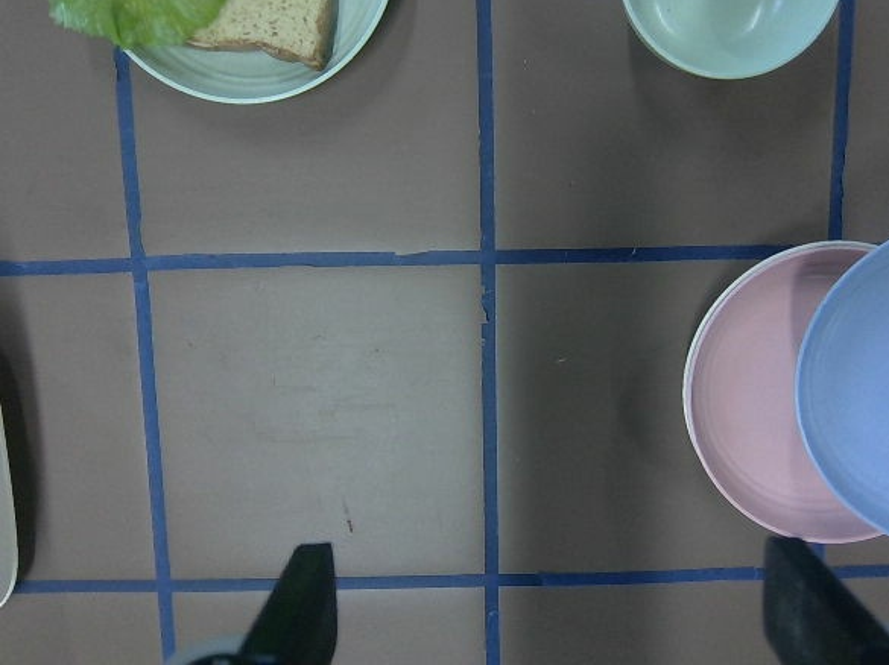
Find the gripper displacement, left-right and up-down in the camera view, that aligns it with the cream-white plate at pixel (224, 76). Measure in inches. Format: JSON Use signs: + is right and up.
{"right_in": -7.5, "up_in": 6.7}
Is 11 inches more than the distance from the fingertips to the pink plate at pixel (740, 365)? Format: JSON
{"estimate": false}
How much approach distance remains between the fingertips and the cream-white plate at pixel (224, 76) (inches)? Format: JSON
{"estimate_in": 12.6}
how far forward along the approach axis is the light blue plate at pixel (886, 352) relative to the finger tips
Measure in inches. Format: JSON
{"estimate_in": 12.5}
